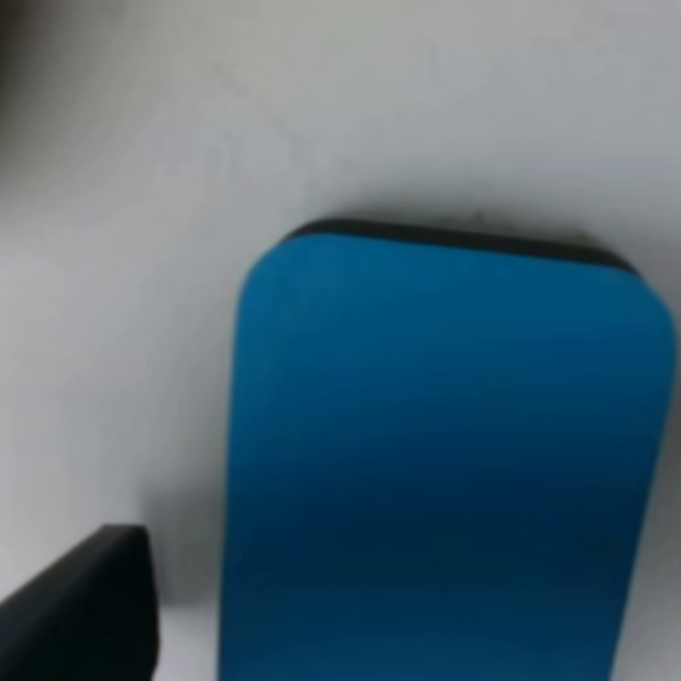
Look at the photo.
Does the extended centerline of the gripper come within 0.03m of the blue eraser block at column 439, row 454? yes
